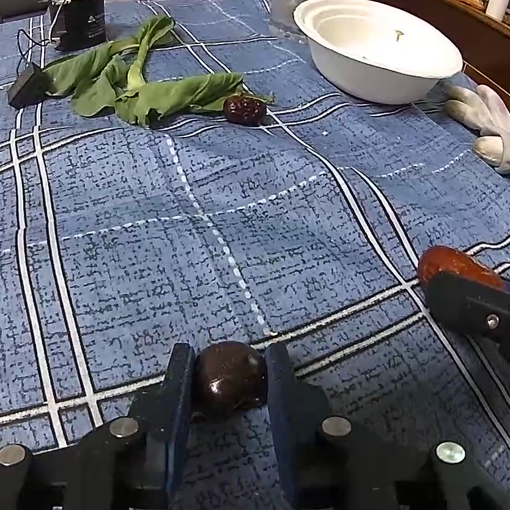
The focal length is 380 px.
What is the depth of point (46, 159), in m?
0.185
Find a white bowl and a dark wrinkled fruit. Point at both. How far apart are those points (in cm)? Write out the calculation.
White bowl: at (383, 55), depth: about 30.3 cm
Dark wrinkled fruit: at (230, 370), depth: about 10.7 cm
Offset in the image plane: about 27.0 cm
Depth offset = 30.3 - 10.7 = 19.6 cm
Straight-line distance = sqrt(offset in the image plane^2 + depth offset^2) = sqrt(27.0^2 + 19.6^2) = 33.4 cm
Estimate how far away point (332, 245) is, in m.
0.170
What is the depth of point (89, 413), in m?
0.112
